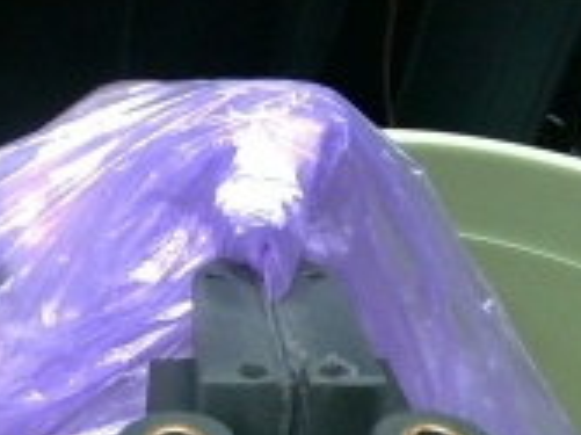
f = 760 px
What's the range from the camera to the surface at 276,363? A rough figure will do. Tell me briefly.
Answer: Roughly 83 mm.
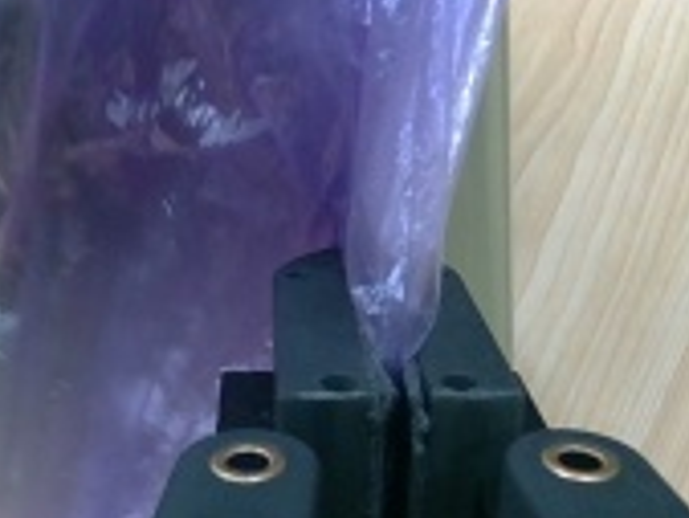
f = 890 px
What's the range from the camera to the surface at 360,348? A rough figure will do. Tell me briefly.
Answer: Roughly 90 mm.
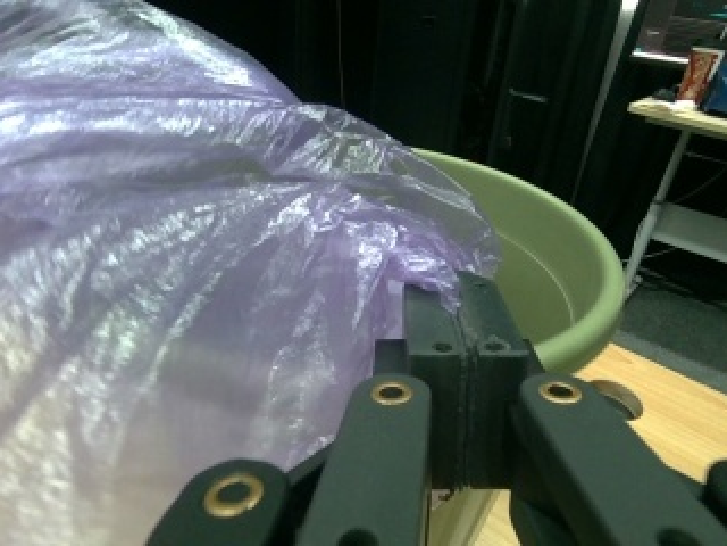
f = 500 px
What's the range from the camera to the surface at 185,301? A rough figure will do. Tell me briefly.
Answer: Roughly 123 mm.
